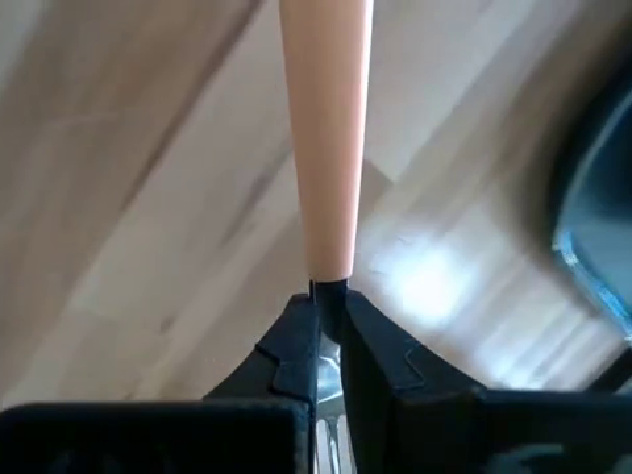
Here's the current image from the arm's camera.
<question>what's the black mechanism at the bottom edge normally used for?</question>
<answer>It's used for grasping and holding objects.</answer>
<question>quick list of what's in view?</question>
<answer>A black gripper holding a utensil with a peach-colored handle, a wood-look surface, and part of a dark bluish rounded object on the right.</answer>
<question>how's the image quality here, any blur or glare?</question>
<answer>The background is soft and blurry, and there's a bright patch of glare right of center.</answer>
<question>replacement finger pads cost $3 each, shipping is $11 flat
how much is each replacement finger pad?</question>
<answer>Each replacement finger pad costs $3.</answer>
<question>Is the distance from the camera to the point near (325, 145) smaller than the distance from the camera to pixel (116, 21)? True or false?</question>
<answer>true</answer>
